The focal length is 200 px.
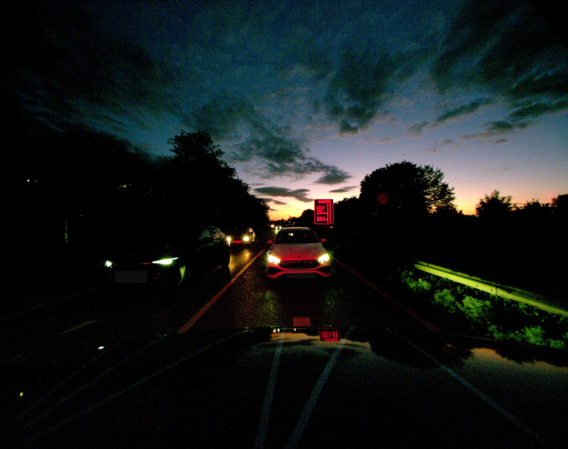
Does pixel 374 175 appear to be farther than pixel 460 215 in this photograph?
No

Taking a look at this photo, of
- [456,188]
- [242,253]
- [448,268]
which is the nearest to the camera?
[448,268]

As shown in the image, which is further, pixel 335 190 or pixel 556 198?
pixel 556 198

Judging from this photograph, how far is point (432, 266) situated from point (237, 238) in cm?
1208

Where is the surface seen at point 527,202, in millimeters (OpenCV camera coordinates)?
(60243, -5953, 49511)

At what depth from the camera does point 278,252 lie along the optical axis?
583cm

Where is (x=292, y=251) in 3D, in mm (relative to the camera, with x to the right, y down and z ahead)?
(223, 705, 5771)

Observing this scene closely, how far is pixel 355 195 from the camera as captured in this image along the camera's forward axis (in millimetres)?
56592

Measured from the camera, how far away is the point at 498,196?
28024 mm

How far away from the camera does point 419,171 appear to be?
31036 mm

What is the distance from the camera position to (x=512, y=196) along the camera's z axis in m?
27.0

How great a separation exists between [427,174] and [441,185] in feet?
8.01

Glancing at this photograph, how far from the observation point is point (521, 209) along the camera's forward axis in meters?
50.8

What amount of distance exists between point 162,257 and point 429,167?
36.1m

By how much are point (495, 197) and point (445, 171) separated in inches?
315

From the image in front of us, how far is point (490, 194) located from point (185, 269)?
1587 inches

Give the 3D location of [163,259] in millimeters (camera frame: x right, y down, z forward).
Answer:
(-2747, 752, 4519)

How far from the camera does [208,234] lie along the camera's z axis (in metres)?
6.69

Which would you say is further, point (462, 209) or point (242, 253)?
point (462, 209)

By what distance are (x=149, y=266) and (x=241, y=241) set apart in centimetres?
1001

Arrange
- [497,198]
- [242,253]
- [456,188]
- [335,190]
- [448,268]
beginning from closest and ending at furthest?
[448,268], [242,253], [335,190], [456,188], [497,198]

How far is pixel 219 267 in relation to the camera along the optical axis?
6900 millimetres

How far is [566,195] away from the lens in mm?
55322
